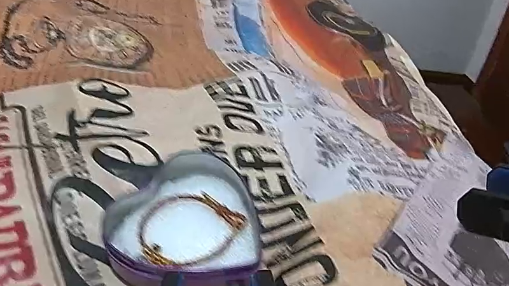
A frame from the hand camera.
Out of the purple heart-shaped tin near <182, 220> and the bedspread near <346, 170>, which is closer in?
The purple heart-shaped tin.
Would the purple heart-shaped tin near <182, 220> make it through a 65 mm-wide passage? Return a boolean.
False
